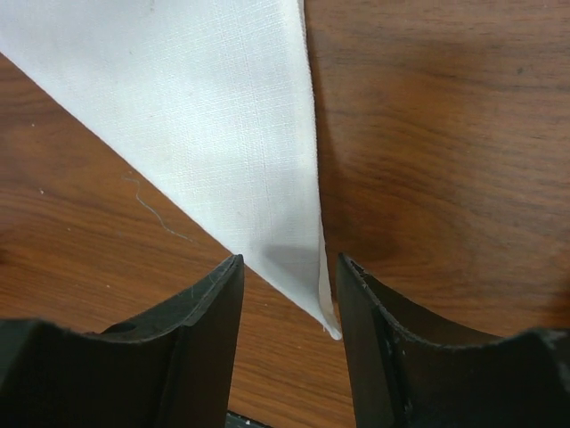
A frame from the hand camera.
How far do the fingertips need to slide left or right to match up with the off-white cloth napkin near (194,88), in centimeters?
4.4 centimeters left to line up with the off-white cloth napkin near (194,88).
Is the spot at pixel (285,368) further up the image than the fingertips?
No.
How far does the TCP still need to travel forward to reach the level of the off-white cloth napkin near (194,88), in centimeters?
I'd say 7.0 centimeters.
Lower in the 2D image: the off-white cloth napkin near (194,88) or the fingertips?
In the 2D image, the fingertips appear lower than the off-white cloth napkin near (194,88).
